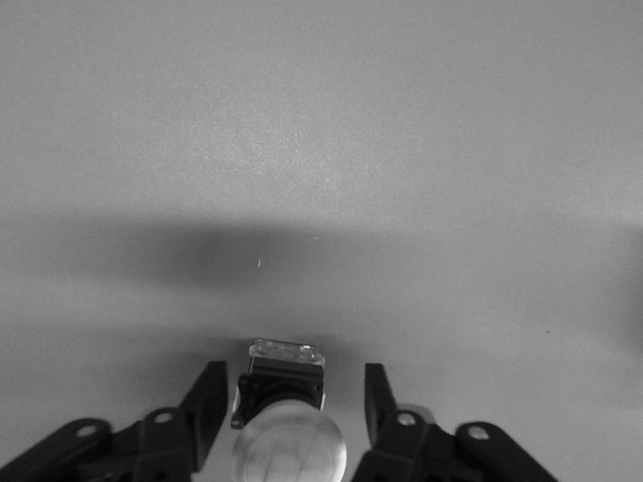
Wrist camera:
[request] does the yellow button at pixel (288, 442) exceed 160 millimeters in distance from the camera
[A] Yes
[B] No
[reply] B
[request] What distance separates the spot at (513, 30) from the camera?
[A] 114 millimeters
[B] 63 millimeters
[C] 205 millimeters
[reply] C
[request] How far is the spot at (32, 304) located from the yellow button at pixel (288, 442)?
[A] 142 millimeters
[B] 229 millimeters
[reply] A
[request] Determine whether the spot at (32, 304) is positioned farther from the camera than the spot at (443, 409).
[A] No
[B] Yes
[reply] A
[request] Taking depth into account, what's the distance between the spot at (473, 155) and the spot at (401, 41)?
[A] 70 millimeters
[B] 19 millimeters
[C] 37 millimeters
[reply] A
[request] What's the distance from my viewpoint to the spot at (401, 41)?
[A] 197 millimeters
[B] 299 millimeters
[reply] A
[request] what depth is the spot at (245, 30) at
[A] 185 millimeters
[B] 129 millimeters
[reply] A
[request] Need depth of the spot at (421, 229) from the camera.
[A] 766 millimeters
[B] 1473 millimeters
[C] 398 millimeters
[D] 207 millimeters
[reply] D
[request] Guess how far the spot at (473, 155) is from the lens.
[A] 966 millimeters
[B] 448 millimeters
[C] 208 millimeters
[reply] C
